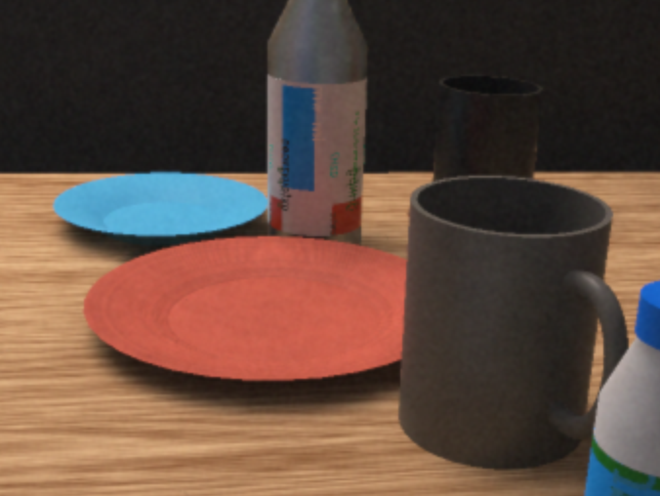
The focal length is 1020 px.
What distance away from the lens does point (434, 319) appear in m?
0.431

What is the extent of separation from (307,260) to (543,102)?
42.9 cm

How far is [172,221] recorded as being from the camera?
73.4 centimetres

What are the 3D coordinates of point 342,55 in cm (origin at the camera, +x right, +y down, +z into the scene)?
(0.8, -12.0, 64.4)

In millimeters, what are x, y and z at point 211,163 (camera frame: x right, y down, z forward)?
(-109, -78, 965)

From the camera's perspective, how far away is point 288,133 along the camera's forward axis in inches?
26.06

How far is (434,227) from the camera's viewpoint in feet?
1.379

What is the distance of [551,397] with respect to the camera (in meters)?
0.431

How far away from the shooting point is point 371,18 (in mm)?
937

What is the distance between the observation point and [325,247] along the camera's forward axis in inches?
26.10

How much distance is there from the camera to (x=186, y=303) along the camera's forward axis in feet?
1.955

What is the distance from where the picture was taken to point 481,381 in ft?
1.399

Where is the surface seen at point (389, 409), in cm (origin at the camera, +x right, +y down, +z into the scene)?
(2.9, 7.8, 48.9)
